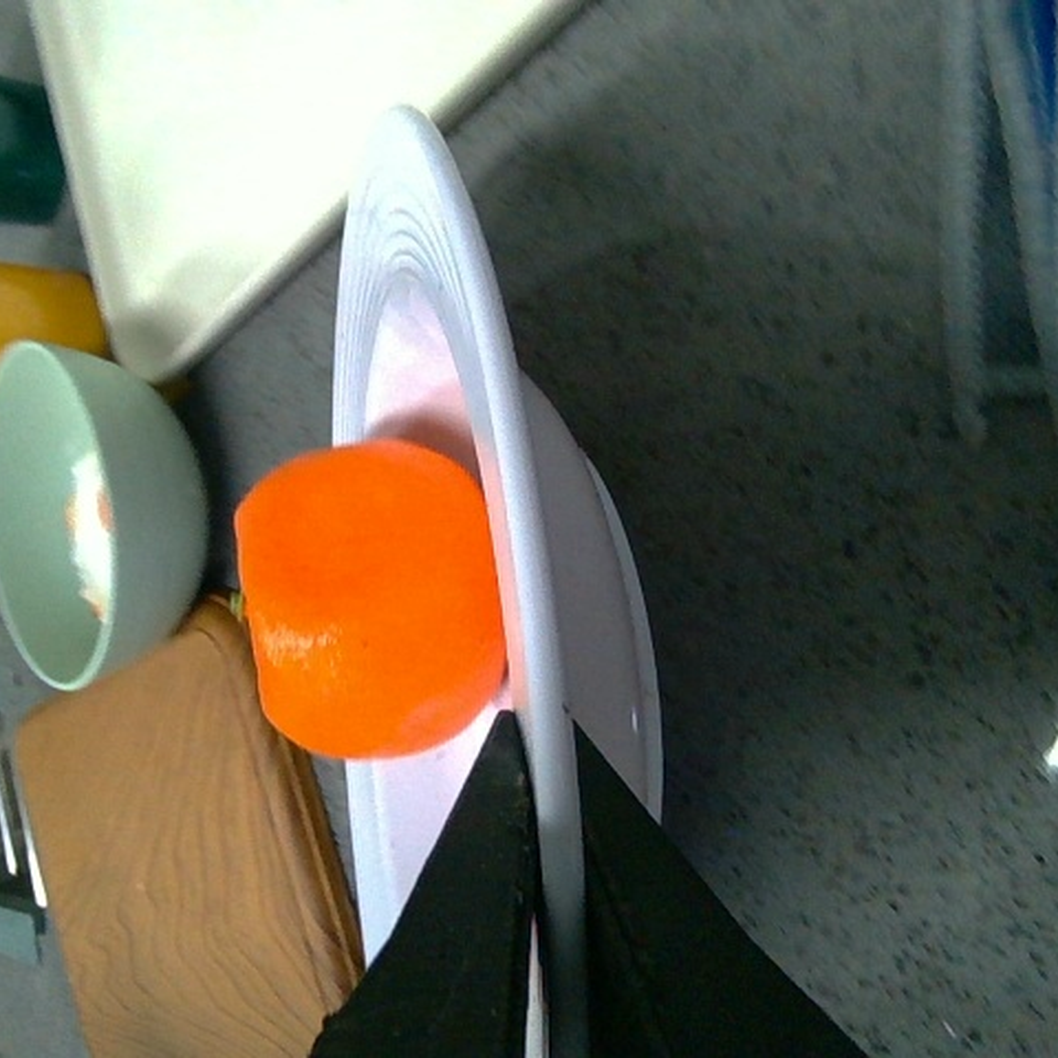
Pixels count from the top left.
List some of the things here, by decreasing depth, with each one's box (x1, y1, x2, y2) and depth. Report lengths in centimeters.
1. brown cutting board: [18, 602, 361, 1058]; 35.8 cm
2. orange fruit: [236, 439, 505, 758]; 15.1 cm

